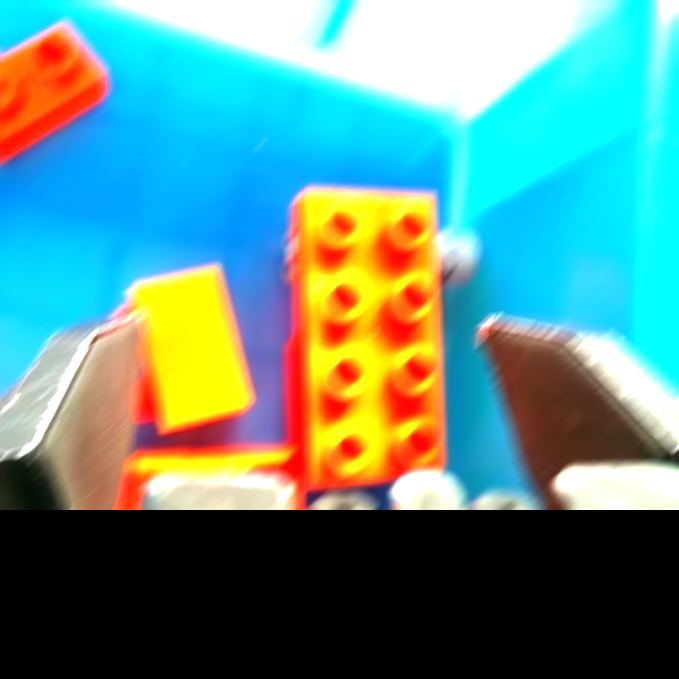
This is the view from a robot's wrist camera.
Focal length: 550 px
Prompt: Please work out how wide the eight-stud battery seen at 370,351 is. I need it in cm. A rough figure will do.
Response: Around 3 cm.

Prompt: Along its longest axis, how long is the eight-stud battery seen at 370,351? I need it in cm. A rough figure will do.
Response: Around 7 cm.

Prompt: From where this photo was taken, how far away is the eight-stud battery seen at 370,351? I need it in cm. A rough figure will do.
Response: Around 13 cm.

